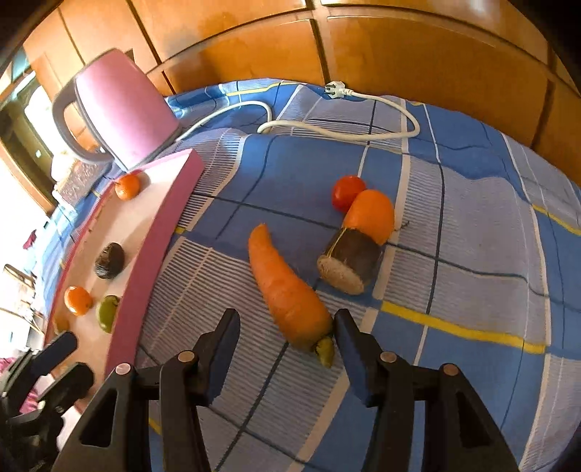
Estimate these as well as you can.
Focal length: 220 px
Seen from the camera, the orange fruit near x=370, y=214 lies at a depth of 13 cm.
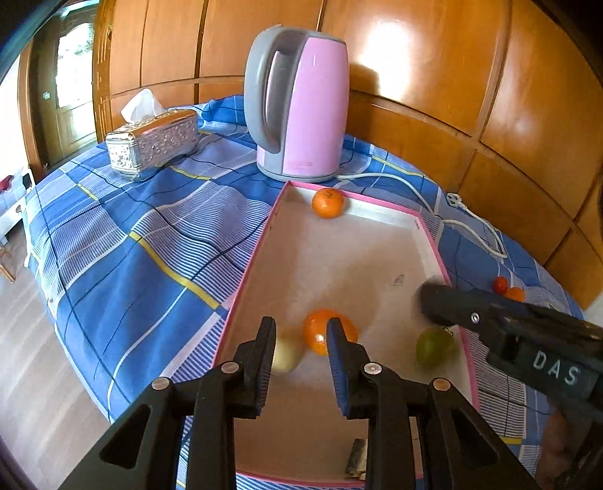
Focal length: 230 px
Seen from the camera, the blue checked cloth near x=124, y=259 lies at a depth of 19 cm.
